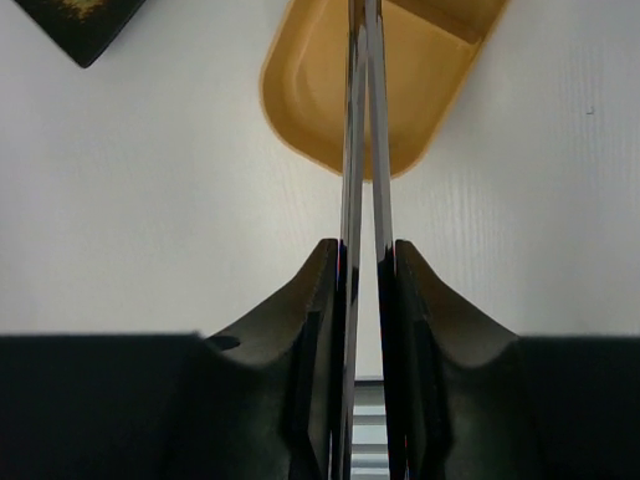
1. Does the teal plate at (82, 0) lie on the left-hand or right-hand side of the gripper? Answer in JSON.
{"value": "left"}
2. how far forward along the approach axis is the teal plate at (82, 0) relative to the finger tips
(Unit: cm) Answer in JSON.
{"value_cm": 20}
